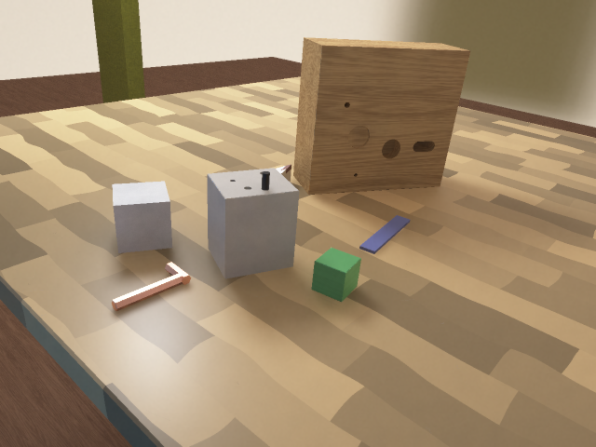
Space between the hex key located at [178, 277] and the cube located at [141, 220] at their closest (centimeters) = 3.7
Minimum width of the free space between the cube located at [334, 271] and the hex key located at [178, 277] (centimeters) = 10.1
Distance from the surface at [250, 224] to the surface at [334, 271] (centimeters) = 8.0
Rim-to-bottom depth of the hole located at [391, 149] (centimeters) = 1.5
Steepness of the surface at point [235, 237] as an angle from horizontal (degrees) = 90
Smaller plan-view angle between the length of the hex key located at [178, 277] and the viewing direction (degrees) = 43
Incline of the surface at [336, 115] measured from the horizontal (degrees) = 90
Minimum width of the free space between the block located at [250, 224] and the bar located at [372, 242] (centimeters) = 7.6
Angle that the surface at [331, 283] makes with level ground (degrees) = 90
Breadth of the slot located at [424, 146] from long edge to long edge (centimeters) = 1.4
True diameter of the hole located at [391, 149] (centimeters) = 2.5
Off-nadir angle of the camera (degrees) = 63
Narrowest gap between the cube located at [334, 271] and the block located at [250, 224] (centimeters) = 3.2
